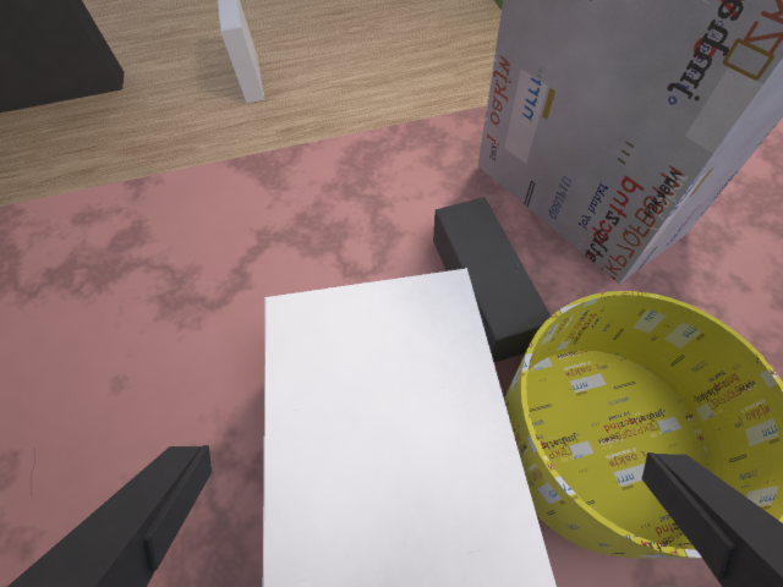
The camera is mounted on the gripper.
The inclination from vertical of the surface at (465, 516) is 90 degrees.
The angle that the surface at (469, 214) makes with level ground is 0 degrees.
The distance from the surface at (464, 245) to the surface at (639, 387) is 139 millimetres.
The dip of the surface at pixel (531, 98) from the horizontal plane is 90 degrees.
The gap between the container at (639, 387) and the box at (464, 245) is 5 millimetres.
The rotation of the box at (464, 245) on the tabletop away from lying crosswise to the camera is 74 degrees.
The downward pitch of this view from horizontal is 58 degrees.
